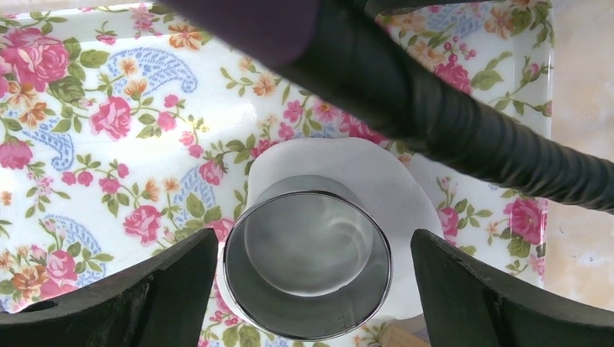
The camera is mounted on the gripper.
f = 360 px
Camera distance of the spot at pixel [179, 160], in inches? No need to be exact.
7 inches

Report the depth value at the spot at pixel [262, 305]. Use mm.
176 millimetres

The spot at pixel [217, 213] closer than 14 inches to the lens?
yes

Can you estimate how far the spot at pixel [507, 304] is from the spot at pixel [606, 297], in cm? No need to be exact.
21 centimetres

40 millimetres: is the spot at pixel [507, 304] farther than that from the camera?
yes

